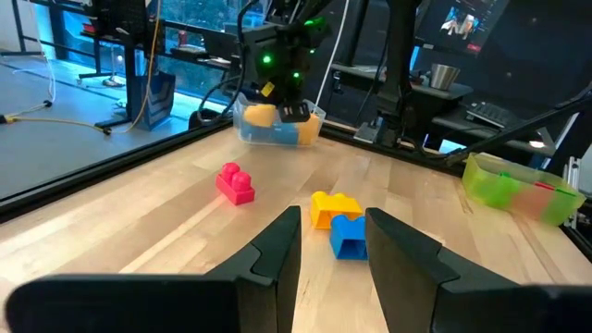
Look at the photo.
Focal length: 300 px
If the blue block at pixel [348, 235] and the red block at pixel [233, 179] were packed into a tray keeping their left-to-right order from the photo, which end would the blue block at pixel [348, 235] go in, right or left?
right

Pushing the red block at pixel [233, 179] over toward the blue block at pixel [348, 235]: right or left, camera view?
right

